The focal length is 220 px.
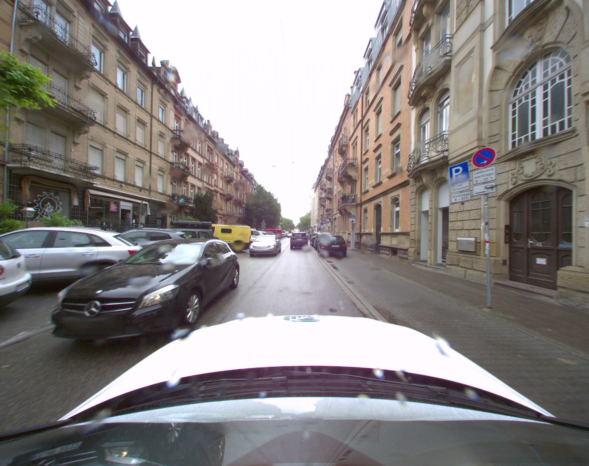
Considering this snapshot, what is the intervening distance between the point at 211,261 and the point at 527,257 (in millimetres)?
7824

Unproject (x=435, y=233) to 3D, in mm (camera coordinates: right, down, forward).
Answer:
(5749, 75, 9257)

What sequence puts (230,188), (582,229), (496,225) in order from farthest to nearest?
1. (230,188)
2. (496,225)
3. (582,229)

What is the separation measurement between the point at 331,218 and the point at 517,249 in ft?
103

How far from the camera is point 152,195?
70.6 feet

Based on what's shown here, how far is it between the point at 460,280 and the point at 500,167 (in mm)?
3418

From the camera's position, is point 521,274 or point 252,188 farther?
point 252,188

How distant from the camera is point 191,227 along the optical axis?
457 inches

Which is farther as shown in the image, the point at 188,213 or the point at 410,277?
the point at 188,213

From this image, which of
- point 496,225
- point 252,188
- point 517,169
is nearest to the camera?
point 517,169

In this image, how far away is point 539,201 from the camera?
549cm

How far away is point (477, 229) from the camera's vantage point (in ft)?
22.5

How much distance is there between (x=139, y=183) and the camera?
795 inches

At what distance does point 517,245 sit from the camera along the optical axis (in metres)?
5.98

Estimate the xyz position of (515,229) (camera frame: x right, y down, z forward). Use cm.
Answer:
(604, -5, 613)

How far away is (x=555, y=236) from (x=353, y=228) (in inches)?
690

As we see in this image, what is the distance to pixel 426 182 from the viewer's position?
9342 mm

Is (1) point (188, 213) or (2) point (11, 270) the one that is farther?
(1) point (188, 213)

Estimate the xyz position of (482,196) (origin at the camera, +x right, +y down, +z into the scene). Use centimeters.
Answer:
(559, -104, 671)

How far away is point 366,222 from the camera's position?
19.2 m

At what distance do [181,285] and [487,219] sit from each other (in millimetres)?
8217

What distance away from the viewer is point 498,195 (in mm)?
6361

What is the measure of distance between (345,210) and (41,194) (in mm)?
23512
